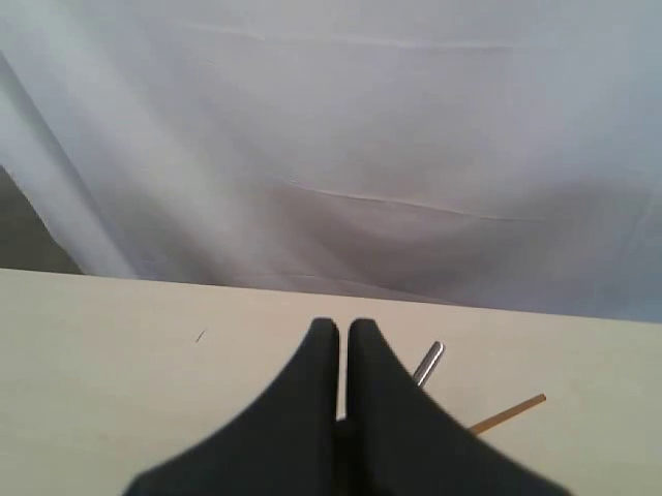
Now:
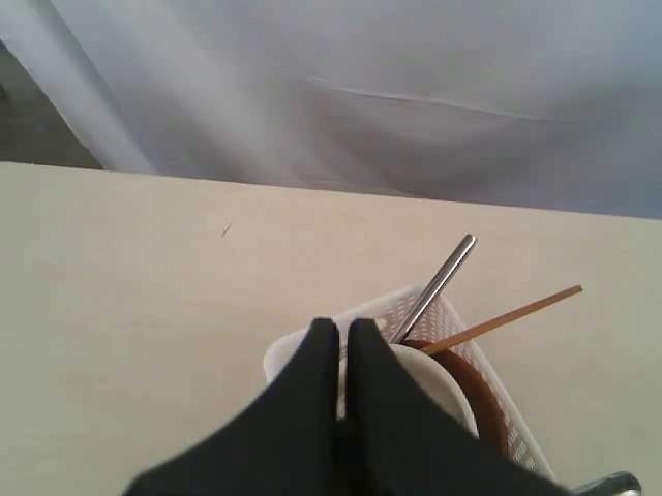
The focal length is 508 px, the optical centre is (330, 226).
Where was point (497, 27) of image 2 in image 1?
[456, 139]
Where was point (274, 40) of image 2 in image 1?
[252, 149]
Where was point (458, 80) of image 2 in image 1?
[424, 184]
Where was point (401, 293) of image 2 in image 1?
hidden
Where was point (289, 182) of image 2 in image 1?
[265, 278]
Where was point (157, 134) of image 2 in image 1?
[136, 234]
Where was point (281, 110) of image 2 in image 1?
[259, 210]
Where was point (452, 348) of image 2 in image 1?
hidden
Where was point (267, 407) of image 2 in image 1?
on the gripper
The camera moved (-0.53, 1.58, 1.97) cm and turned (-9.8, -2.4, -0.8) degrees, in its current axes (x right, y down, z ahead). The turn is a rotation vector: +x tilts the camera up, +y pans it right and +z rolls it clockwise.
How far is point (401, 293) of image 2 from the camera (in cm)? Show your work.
Same point in image 1: hidden, so can't triangulate
Estimated depth ≈ 40.6 cm
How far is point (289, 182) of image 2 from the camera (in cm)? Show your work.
Same point in image 1: (265, 278)
Lens distortion: small
With the camera's turn undone = (265, 278) rotated by (9.8, 2.4, 0.8) degrees = (287, 190)
Disparity in y = 190 - 182 = 8 px, too small to triangulate
Estimated depth ≈ 104.7 cm
